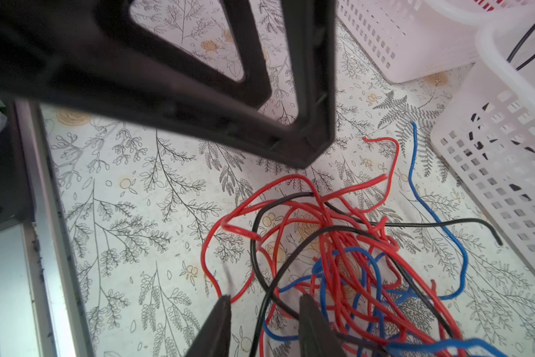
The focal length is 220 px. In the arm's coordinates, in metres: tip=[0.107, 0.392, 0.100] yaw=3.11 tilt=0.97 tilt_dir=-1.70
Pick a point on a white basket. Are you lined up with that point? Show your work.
White basket: pixel (508, 137)
Going straight down, the gripper lands at: (247, 309)
Error right in the picture ≈ 0.199 m
Error up in the picture ≈ 0.109 m
Picture right, in the arm's axes = (cos(yaw), sin(yaw)) = (cos(3.11), sin(3.11)) = (-1.000, 0.032)
Picture up, in the arm's axes = (-sin(yaw), cos(yaw)) = (-0.032, -1.000)
Move = error right × picture right + error up × picture up = 0.199 × (-1.000, 0.032) + 0.109 × (-0.032, -1.000) = (-0.202, -0.103) m
New position = tip + move = (0.107, 0.392) + (-0.202, -0.103) = (-0.095, 0.289) m
Length of the move = √((-0.202)² + (-0.103)²) = 0.227 m
Lined up (within 0.02 m)? 0.227 ≥ 0.02, so no
